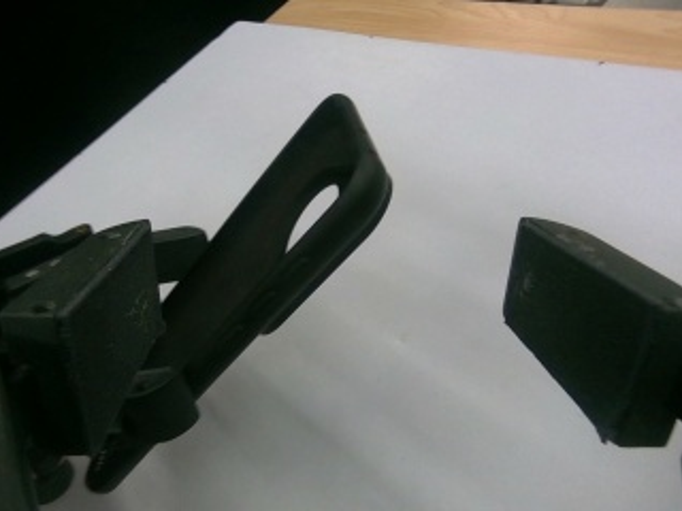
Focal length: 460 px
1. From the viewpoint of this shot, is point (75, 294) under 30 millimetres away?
No
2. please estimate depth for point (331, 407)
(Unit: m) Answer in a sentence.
Point (331, 407) has a depth from the camera of 0.238 metres.
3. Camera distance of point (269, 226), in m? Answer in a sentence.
Looking through the camera, point (269, 226) is about 0.170 metres away.
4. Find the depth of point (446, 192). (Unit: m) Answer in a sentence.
The z-distance from the camera to point (446, 192) is 0.305 metres.
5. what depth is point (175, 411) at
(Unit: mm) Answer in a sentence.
Point (175, 411) appears at a camera distance of 135 millimetres.
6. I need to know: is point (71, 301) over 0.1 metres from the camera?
No
